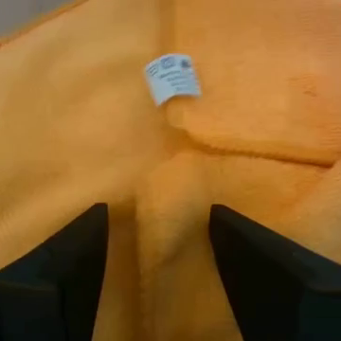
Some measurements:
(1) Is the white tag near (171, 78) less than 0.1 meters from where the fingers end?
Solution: Yes
